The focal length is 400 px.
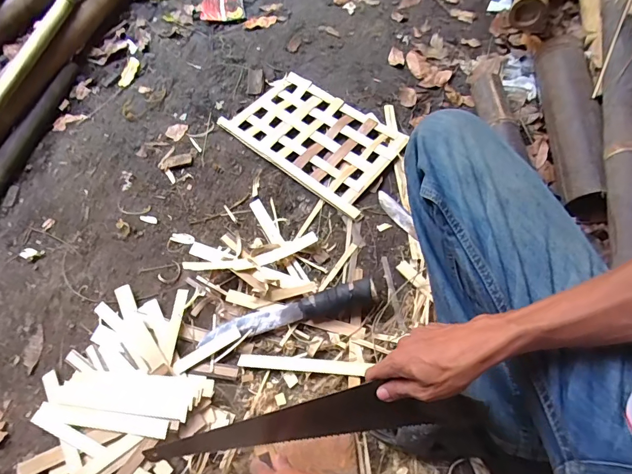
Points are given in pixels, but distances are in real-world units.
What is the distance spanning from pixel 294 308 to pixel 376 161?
13.82 inches

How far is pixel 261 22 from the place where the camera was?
1.085m

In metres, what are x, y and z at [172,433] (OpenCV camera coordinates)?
(-0.212, 0.291, 0.591)

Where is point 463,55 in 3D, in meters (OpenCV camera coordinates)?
(0.361, -0.445, 0.975)

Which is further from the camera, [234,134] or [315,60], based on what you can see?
[315,60]

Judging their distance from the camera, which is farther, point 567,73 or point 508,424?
point 567,73

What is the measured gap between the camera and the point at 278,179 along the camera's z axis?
844mm

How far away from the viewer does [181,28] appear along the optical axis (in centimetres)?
106.7

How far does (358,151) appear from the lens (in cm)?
85.2

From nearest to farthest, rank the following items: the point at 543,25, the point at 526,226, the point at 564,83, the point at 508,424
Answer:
1. the point at 526,226
2. the point at 508,424
3. the point at 564,83
4. the point at 543,25

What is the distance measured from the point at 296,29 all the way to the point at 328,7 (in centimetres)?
12.2

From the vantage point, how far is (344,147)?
2.813 feet

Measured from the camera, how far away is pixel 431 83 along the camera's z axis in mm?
949

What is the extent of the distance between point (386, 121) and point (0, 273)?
834mm

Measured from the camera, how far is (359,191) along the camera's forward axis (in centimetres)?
79.3

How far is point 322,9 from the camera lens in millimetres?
1099

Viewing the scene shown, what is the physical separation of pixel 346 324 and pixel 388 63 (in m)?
0.688

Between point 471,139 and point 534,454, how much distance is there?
0.390m

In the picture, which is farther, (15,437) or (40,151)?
(40,151)

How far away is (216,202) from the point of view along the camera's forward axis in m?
0.826

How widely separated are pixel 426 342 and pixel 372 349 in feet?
0.791

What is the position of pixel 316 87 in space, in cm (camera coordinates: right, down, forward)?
(0.2, -34.4, 91.9)

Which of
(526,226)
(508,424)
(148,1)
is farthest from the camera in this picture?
(148,1)
